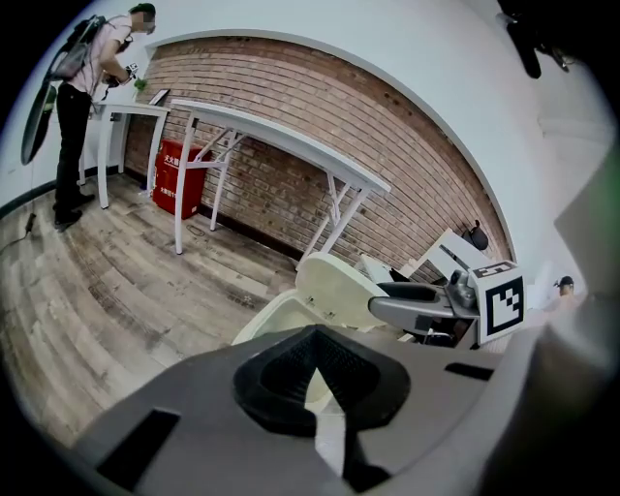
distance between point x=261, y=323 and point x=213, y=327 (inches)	16.8
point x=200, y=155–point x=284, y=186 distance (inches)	21.4
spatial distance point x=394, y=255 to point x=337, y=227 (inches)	33.2
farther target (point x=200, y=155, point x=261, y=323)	point x=200, y=155
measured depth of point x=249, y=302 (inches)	27.4
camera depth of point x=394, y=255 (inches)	44.9
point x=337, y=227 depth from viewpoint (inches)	22.2
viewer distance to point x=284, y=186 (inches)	36.9
